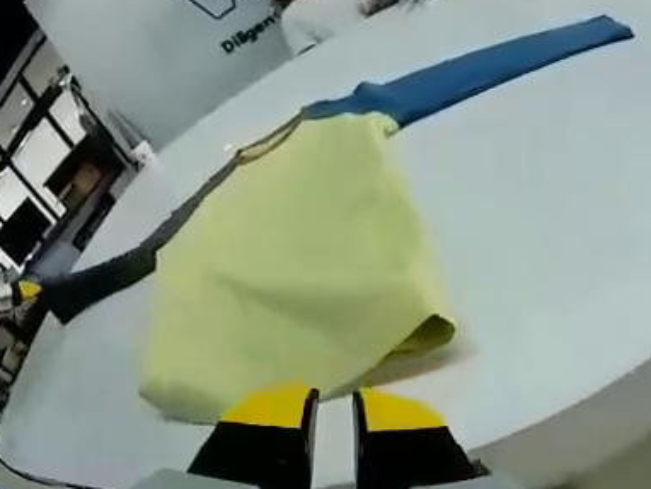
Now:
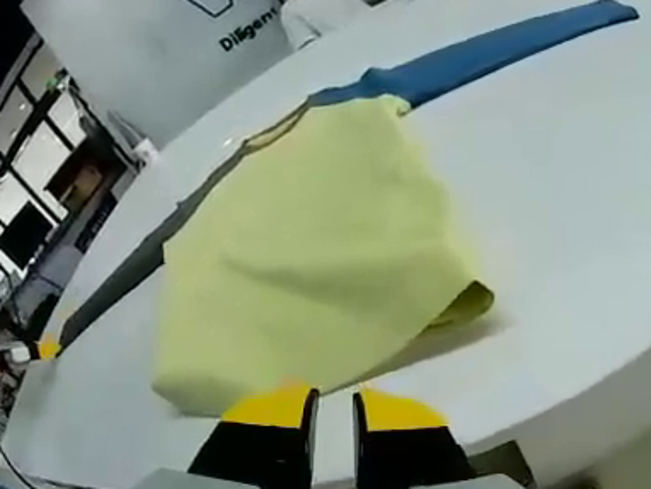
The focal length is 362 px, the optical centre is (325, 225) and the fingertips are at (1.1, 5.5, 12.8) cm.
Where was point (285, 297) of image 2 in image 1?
[265, 313]
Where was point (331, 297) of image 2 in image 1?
[307, 317]
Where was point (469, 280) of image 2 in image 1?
[430, 312]
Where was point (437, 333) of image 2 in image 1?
[397, 359]
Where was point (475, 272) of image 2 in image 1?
[438, 304]
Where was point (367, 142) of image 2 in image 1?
[353, 161]
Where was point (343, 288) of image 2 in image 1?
[319, 309]
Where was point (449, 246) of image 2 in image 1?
[416, 275]
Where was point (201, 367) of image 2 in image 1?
[185, 376]
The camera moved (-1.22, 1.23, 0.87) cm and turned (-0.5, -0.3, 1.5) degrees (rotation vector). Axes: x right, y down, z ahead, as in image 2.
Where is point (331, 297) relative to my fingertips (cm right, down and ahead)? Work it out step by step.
Same point in image 1: (307, 317)
Lens distortion: small
Without the rotation = (307, 317) rotated by (0.5, 0.3, -1.5) degrees = (311, 314)
Shift in x = 311 - 331 = -20 px
Pixels from centre = 311 - 325 = -14 px
Depth = (focal length * move right - pixels from centre * move ahead) / shift = (362 * (-1.22) - (-14) * 0.87) / (-20) = (-441.64 - (-12.18)) / (-20) = -429.46 / (-20) = 21.5 cm
Right of the camera = (x - centre x) * depth / focal length = (331 - 325) * 21.5 / 362 = 0.4 cm
Down from the camera = (y - centre y) * depth / focal length = (297 - 225) * 21.5 / 362 = 4.3 cm
Offset = (right, down, depth) - fingertips = (0.4, 4.3, 21.5) - (1.1, 5.5, 12.8) = (-0.7, -1.2, 8.7) cm
Between the fingers? no
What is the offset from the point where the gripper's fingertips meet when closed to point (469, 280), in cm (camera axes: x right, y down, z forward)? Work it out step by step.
Same point in image 1: (430, 312)
Lens distortion: too large to triangulate
Depth by eye ~ 13.8 cm
Right of the camera ~ 5.8 cm
Down from the camera ~ 2.2 cm
Offset = (right, down, depth) - fingertips = (5.8, 2.2, 13.8) - (1.1, 5.5, 12.8) = (4.7, -3.3, 1.0) cm
Between the fingers? no
